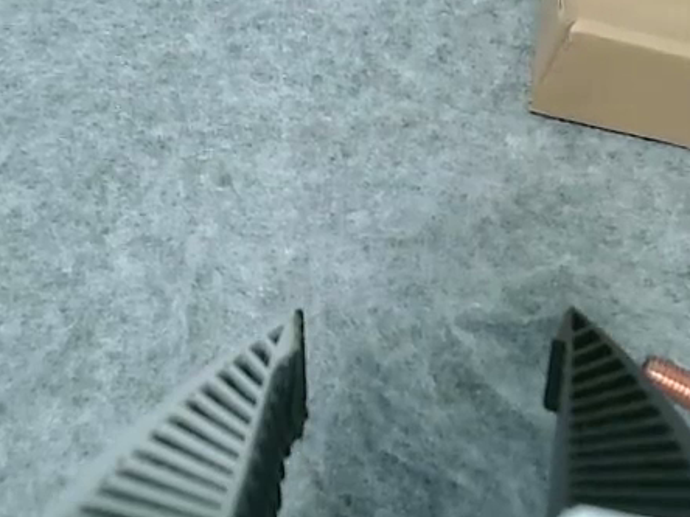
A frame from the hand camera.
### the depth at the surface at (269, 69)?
21.6 centimeters or so.

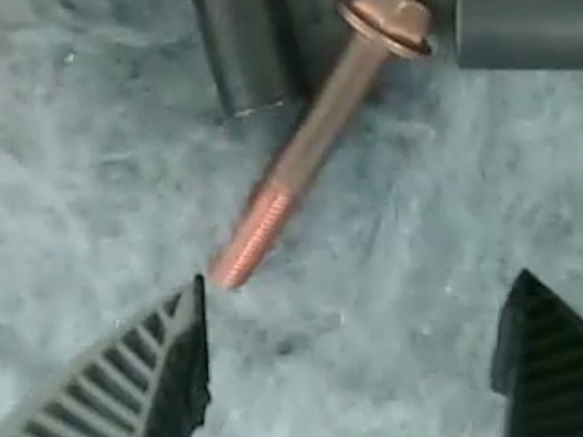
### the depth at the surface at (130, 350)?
11.1 centimeters or so.

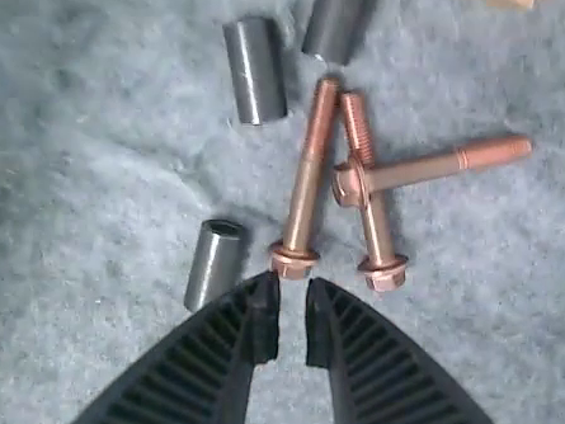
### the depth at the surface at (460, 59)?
20.6 centimeters or so.

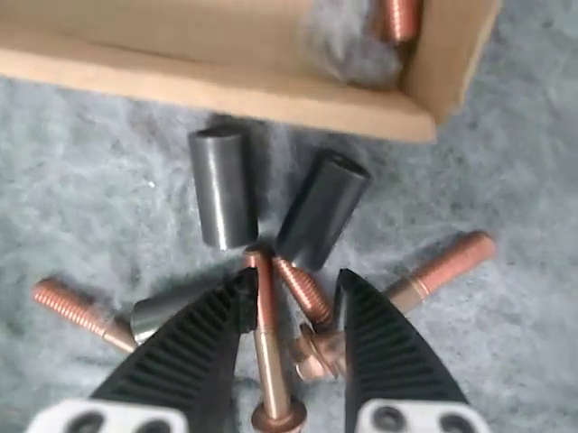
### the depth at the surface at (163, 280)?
14.8 centimeters or so.

